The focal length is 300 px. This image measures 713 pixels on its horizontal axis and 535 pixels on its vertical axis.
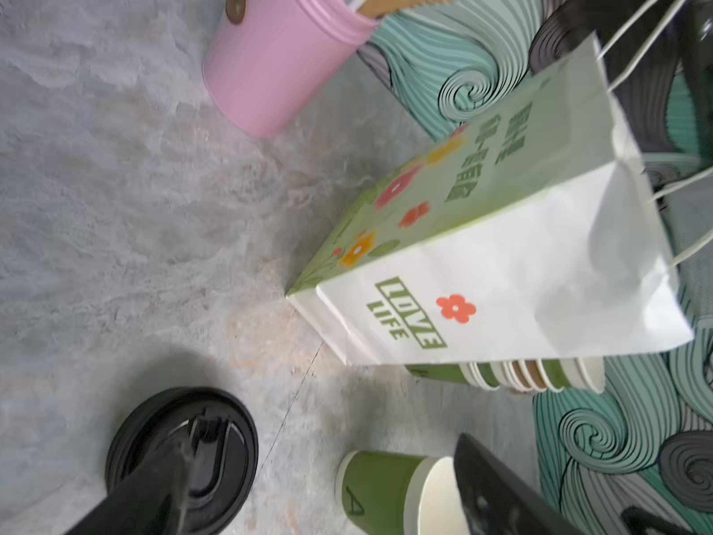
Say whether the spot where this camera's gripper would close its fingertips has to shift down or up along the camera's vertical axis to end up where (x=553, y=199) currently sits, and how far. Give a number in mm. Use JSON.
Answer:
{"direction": "up", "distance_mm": 81}

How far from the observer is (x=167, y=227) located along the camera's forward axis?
0.239m

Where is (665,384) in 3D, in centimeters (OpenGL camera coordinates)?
(60.5, -21.7, -66.2)

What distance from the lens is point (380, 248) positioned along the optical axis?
0.762ft

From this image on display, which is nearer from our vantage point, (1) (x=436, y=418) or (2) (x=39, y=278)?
(2) (x=39, y=278)

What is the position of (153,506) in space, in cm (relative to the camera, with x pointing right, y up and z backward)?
(-4.9, -5.4, -6.6)

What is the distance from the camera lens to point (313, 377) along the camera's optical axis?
1.032ft

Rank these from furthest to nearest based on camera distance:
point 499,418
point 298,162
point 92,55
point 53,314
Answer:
1. point 499,418
2. point 298,162
3. point 92,55
4. point 53,314

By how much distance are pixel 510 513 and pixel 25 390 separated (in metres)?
0.257

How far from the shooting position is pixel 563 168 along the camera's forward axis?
15.4 centimetres

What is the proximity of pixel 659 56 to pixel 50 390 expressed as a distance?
863mm

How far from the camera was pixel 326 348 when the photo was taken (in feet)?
1.096

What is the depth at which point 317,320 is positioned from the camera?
30.7 centimetres

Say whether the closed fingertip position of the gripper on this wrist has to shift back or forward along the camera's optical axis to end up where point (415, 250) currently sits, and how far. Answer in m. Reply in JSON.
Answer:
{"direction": "forward", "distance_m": 0.108}

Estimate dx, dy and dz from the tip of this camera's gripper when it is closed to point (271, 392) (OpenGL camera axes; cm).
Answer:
(-7.2, -6.0, -18.4)

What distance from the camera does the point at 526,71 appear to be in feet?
1.882

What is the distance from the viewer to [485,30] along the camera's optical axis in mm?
520

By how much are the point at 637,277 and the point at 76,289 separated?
32.8 centimetres

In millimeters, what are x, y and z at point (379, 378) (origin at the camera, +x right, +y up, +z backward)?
(26, -132, -383)

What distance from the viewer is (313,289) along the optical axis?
0.275 metres

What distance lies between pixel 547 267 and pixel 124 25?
1.228 feet

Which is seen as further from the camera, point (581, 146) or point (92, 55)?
point (92, 55)

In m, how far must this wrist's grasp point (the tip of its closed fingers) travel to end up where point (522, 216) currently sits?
0.138

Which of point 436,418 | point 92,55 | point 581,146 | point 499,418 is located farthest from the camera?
point 499,418

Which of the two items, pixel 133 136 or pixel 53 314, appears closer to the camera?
pixel 53 314

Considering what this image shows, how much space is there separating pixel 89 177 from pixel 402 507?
0.345m

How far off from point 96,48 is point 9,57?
5.8 cm
